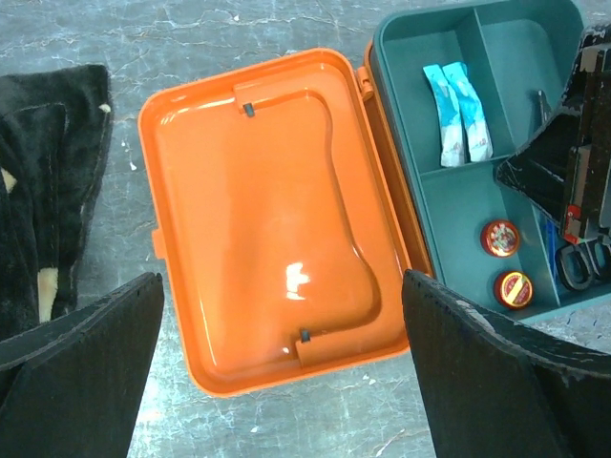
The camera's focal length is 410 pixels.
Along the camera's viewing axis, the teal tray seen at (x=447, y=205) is twenty-nine centimetres out.
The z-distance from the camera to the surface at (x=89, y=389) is nine centimetres.
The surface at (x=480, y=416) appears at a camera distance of nine centimetres.
